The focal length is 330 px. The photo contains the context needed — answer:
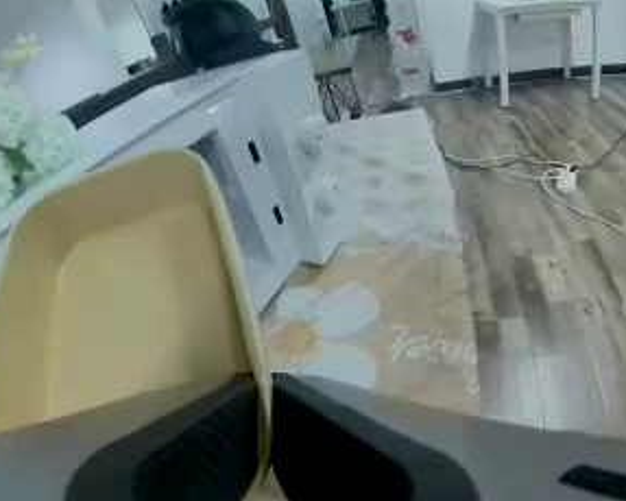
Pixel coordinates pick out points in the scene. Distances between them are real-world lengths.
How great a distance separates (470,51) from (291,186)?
3.150 meters

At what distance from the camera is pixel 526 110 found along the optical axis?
2.243 metres

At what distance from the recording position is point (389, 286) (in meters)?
0.397

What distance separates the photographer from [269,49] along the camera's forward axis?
66.7 centimetres

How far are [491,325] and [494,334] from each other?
0.037 m

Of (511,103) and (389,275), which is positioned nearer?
(389,275)

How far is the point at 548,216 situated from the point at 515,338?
0.710 m

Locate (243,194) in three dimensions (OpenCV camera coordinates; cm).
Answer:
(-7.3, -5.9, 34.0)

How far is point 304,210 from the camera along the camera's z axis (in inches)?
15.07

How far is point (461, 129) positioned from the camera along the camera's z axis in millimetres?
2276

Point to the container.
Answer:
(112, 292)

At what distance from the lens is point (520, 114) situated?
2214 mm

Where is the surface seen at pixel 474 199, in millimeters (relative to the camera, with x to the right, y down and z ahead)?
(863, -256, 1698)

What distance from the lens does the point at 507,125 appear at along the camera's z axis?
2.155m

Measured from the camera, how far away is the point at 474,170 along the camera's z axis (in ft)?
6.147

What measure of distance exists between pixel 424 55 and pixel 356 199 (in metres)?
3.008

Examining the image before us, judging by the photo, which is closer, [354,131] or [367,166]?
[367,166]

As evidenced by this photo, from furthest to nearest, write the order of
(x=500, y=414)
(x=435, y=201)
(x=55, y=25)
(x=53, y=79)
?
(x=53, y=79) > (x=55, y=25) > (x=500, y=414) > (x=435, y=201)
